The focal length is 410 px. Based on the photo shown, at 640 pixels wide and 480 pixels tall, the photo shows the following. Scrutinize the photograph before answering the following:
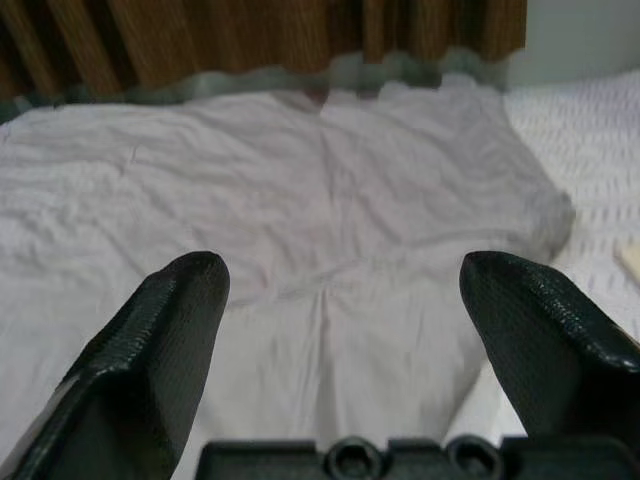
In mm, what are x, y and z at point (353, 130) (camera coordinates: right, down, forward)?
(73, -226, 857)

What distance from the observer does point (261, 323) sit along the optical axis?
16.76 inches

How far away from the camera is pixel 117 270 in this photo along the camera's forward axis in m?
0.557

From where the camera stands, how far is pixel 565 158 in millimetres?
713

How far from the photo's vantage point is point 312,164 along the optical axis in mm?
760

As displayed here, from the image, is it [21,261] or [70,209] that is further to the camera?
[70,209]

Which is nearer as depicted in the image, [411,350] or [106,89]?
[411,350]

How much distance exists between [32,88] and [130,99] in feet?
0.841

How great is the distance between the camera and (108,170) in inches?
31.48

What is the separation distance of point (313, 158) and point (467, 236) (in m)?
0.386

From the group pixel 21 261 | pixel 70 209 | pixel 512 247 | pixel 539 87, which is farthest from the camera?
pixel 539 87

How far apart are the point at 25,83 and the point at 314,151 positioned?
0.815 meters

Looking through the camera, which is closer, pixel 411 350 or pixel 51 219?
pixel 411 350

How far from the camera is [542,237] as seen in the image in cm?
48.6

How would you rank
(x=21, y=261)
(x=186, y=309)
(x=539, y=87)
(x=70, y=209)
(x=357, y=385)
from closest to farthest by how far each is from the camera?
1. (x=186, y=309)
2. (x=357, y=385)
3. (x=21, y=261)
4. (x=70, y=209)
5. (x=539, y=87)

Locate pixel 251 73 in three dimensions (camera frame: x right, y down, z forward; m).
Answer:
(-0.172, -0.417, 1.027)

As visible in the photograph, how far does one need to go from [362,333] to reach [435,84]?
2.641 feet

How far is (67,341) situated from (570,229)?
63.8 centimetres

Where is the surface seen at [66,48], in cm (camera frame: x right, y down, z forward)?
(-62.6, -46.9, 100.0)

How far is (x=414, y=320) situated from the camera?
0.388 m

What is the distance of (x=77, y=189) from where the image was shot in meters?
0.751

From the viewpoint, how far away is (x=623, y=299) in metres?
0.444

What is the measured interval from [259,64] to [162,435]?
3.448ft
